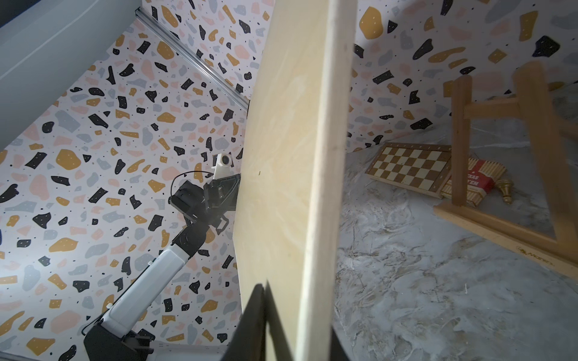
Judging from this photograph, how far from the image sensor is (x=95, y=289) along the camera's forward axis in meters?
0.643

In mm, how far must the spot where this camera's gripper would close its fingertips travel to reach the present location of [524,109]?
330

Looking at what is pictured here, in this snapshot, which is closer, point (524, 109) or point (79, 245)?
point (524, 109)

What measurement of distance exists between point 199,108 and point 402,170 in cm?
78.7

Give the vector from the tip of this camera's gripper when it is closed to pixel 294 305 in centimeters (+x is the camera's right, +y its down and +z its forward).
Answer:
(0.3, -1.2, -2.8)

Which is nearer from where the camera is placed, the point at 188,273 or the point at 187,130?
the point at 188,273

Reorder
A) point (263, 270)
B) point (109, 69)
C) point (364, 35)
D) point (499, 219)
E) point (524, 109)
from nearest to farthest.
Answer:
1. point (263, 270)
2. point (524, 109)
3. point (499, 219)
4. point (364, 35)
5. point (109, 69)

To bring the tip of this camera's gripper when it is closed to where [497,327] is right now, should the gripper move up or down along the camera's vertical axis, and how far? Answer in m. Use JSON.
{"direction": "down", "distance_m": 0.154}

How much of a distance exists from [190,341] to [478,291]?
87.2 cm

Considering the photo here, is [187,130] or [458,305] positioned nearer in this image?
[458,305]

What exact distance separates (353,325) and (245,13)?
32.81 inches

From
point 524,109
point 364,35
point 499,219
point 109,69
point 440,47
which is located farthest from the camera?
point 109,69

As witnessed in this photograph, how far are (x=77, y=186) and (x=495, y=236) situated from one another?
105.8cm

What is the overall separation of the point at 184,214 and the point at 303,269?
0.515 m

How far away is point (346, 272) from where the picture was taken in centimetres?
55.8

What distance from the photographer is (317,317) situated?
61 millimetres

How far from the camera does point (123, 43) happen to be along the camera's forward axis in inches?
29.40

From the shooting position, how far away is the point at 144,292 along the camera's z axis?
0.430 m

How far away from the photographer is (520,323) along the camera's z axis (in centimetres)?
28.6

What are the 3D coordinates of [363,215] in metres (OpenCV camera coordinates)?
(0.241, 0.102, 0.620)

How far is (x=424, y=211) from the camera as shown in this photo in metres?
0.477

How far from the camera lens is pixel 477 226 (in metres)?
0.334

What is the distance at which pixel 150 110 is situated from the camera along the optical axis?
2.532 ft

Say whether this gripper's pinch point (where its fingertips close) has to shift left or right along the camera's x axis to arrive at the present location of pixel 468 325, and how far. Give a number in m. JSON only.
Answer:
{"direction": "right", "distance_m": 0.294}

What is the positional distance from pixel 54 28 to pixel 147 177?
431mm

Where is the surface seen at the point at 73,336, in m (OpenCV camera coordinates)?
(-0.634, 0.440, 0.609)

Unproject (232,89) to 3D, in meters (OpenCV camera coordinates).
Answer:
(-0.229, -0.369, 0.894)
